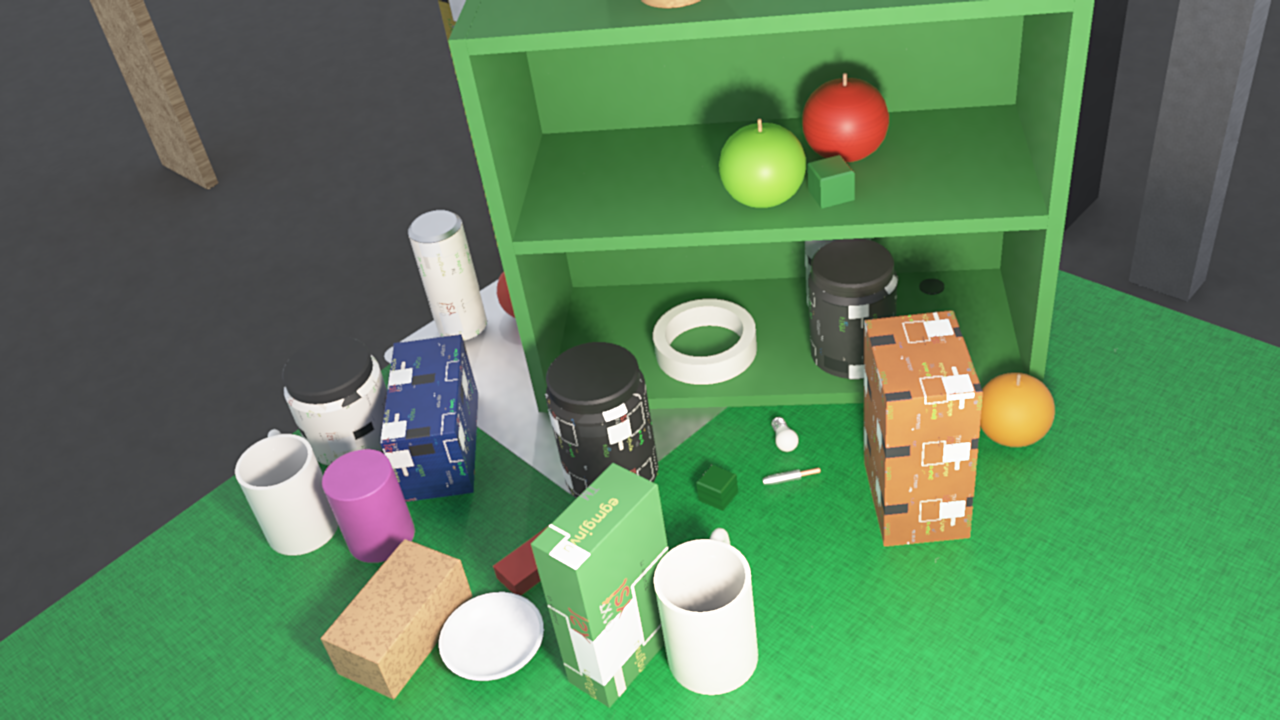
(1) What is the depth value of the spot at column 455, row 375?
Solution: 43.0 inches
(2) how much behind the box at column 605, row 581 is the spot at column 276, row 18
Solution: 133.9 inches
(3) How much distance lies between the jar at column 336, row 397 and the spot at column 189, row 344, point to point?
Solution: 76.7 inches
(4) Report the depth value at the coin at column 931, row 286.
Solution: 47.4 inches
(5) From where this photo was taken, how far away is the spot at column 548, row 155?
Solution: 44.3 inches
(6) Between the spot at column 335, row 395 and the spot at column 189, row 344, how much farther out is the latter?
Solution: 70.0 inches
